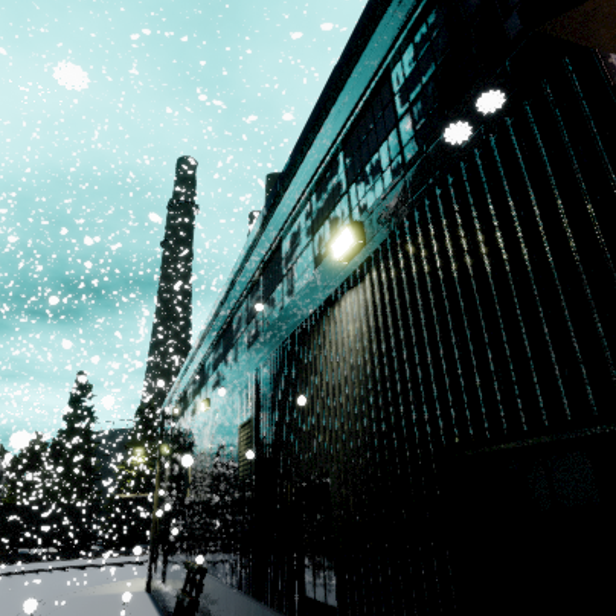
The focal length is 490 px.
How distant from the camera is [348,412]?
520cm

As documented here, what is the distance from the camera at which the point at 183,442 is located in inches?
669

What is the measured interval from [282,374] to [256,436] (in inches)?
63.8

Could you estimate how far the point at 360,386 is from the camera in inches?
196

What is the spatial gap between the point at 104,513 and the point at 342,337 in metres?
64.6

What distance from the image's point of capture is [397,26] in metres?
4.86

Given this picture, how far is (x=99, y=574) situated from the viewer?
32.5m

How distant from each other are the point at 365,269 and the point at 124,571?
36739 mm

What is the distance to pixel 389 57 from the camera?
200 inches

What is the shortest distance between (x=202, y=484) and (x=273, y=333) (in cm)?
667

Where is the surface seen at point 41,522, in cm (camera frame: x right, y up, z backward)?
(-2426, -1926, -4484)

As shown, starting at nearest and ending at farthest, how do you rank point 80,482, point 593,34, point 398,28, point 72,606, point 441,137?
point 593,34 < point 441,137 < point 398,28 < point 72,606 < point 80,482

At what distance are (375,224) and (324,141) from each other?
2.25 meters

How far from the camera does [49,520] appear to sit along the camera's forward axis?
149 ft

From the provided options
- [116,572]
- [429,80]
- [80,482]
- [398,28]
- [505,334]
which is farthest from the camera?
[80,482]

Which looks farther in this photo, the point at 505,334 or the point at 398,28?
the point at 398,28

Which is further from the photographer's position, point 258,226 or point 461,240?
point 258,226

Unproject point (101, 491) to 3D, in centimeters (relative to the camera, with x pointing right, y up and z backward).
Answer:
(-2495, -2180, -5943)

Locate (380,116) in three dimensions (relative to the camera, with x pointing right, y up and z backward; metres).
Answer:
(0.81, 2.17, -5.38)

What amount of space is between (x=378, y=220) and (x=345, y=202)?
1.31m

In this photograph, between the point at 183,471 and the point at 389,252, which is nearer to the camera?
the point at 389,252

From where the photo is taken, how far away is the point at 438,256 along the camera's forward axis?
3.91 meters

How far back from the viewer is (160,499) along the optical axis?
2219 centimetres
